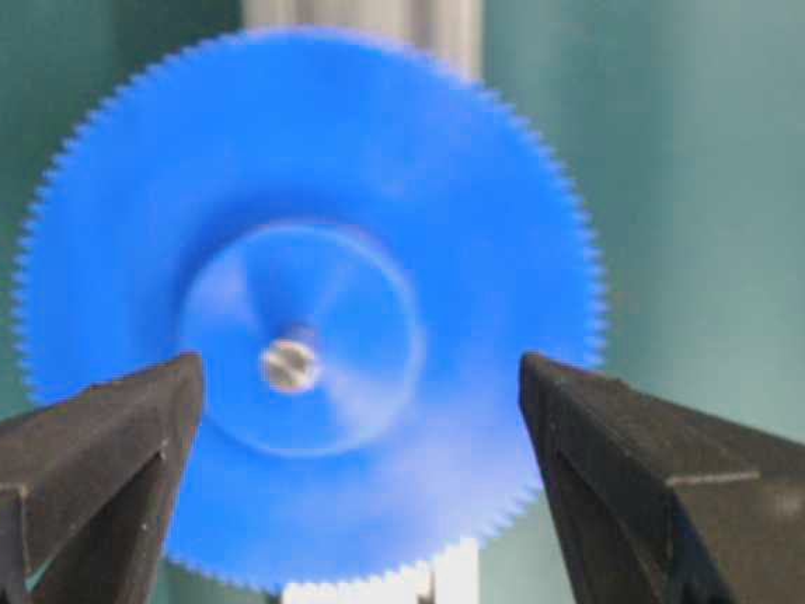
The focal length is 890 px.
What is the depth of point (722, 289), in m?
0.277
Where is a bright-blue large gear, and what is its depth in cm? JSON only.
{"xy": [418, 184], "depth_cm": 22.2}
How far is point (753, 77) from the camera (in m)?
0.261
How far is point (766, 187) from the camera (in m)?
0.269
